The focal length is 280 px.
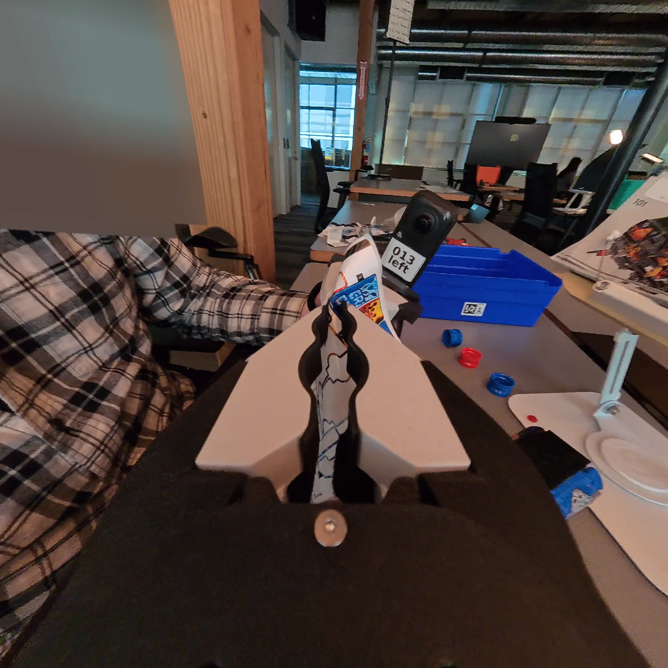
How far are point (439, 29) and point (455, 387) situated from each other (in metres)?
6.708

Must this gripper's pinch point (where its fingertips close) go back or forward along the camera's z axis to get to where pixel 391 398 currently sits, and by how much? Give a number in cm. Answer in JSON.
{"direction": "back", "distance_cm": 7.2}

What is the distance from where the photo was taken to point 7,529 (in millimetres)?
197

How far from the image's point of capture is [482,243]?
106.2 cm

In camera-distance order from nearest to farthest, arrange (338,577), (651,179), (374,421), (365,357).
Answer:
1. (338,577)
2. (374,421)
3. (365,357)
4. (651,179)

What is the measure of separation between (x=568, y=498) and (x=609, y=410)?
243 millimetres

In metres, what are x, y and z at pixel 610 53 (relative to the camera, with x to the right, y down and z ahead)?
(4.378, -4.450, 4.445)

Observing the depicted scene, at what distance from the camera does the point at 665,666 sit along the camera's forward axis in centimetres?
18.8

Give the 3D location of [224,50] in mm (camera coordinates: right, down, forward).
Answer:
(-212, -549, 542)

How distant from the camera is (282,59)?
417.1 centimetres

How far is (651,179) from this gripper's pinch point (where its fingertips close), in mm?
428

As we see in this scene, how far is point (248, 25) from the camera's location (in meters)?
0.583

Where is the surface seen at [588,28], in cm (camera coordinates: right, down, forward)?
(374.4, -449.1, 412.3)

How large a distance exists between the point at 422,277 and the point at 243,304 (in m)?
0.323

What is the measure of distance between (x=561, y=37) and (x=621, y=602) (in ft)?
22.808

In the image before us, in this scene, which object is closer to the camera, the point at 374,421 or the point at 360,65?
the point at 374,421

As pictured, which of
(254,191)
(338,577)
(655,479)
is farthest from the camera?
(254,191)

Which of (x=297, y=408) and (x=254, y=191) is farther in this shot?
(x=254, y=191)

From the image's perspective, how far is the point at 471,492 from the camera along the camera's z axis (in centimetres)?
5.9

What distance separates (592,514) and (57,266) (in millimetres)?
544

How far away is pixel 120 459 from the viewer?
0.912 feet

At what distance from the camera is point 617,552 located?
0.794 feet

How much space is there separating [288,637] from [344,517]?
17mm

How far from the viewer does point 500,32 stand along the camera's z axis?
429.9 cm

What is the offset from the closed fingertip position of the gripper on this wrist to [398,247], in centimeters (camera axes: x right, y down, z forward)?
(6.3, -7.1, 12.5)

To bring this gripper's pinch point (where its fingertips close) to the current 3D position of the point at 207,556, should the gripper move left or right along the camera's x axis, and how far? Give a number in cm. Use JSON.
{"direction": "left", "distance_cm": 2.1}
